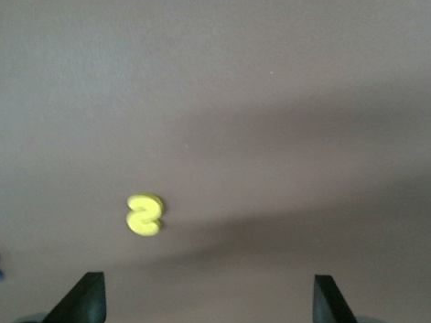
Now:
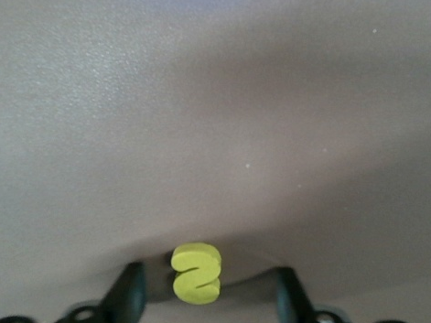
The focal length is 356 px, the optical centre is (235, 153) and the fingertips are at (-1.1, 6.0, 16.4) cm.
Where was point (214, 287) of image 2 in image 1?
[157, 224]
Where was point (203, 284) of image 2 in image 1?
[149, 222]
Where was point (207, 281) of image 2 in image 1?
[152, 220]
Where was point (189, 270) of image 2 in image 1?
[140, 210]
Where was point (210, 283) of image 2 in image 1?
[154, 221]
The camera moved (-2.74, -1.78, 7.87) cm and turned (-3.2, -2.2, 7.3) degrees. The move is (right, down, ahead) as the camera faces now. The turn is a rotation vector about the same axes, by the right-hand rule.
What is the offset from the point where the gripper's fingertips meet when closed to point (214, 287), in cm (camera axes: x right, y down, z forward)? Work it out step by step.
Same point in image 1: (157, 224)
Lens distortion: small
Without the rotation = (157, 224) rotated by (3.2, 2.2, -7.3) degrees = (180, 211)
Shift in y = 211 - 287 = -76 px
Pixels from centre = 211 - 153 = 58 px
Depth = (focal length * move down - pixels from centre * move ahead) / shift = (356 * (-1.78) - 58 * 7.87) / (-76) = (-633.68 - 456.46) / (-76) = -1090.14 / (-76) = 14.3 cm
Right of the camera = (x - centre x) * depth / focal length = (214 - 235) * 14.3 / 356 = -0.8 cm
Down from the camera = (y - centre y) * depth / focal length = (287 - 153) * 14.3 / 356 = 5.4 cm
From the fingertips = (right, down, depth) - fingertips = (-0.8, 5.4, 14.3) - (-1.1, 6.0, 16.4) = (0.3, -0.6, -2.1) cm
Between the fingers? yes
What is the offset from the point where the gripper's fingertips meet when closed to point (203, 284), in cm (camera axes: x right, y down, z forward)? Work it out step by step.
Same point in image 1: (149, 222)
Lens distortion: small
Without the rotation = (149, 222) rotated by (3.2, 2.2, -7.3) degrees = (172, 210)
Shift in y = 210 - 284 = -74 px
Pixels from centre = 210 - 153 = 57 px
Depth = (focal length * move down - pixels from centre * move ahead) / shift = (356 * (-1.78) - 57 * 7.87) / (-74) = (-633.68 - 448.59) / (-74) = -1082.27 / (-74) = 14.6 cm
Right of the camera = (x - centre x) * depth / focal length = (203 - 235) * 14.6 / 356 = -1.3 cm
Down from the camera = (y - centre y) * depth / focal length = (284 - 153) * 14.6 / 356 = 5.4 cm
From the fingertips = (right, down, depth) - fingertips = (-1.3, 5.4, 14.6) - (-1.1, 6.0, 16.4) = (-0.2, -0.6, -1.8) cm
Between the fingers? yes
